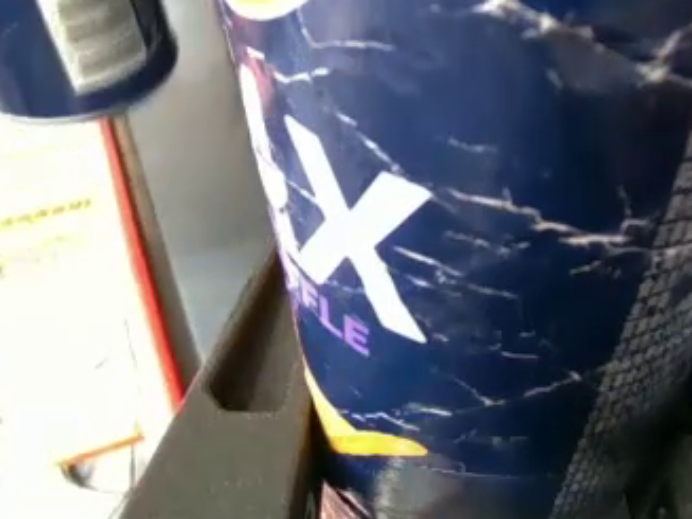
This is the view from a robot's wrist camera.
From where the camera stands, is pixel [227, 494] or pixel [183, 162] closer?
pixel [227, 494]
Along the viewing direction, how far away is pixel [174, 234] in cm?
31.0 centimeters
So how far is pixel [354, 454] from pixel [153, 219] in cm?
25.4 centimeters
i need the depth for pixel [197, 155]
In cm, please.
34.6 centimeters
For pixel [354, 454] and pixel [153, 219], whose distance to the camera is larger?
pixel [153, 219]
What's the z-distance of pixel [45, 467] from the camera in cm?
134.4 centimeters
